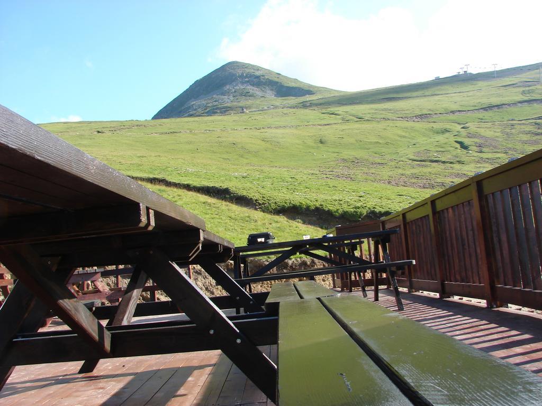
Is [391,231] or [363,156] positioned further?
[363,156]

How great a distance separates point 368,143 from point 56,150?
5915 centimetres

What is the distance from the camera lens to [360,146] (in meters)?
57.5

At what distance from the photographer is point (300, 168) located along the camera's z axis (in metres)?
45.6

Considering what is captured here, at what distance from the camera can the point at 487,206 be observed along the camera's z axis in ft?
14.4

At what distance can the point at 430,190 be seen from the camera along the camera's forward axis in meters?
32.7

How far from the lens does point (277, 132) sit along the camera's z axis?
223ft

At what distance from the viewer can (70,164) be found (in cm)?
142

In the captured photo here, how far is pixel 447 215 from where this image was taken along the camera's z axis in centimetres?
561

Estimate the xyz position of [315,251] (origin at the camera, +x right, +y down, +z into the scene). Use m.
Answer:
(1.58, 1.73, 16.80)

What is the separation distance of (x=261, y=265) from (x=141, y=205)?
11852mm

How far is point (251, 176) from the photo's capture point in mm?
36844

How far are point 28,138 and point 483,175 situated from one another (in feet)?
13.3

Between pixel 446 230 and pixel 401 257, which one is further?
pixel 401 257

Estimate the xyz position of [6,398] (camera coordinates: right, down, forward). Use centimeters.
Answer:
(-199, 148, 359)

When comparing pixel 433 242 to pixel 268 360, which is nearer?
pixel 268 360

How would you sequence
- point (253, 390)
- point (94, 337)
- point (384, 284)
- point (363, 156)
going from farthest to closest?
point (363, 156) > point (384, 284) > point (253, 390) > point (94, 337)

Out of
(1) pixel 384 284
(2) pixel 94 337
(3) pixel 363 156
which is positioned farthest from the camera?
(3) pixel 363 156

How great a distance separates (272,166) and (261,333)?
1723 inches

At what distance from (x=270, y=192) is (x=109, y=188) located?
2769cm

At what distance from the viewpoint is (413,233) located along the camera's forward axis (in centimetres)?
736

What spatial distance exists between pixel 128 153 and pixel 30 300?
1794 inches

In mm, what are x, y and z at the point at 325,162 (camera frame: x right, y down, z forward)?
(5668, -4244, 49250)
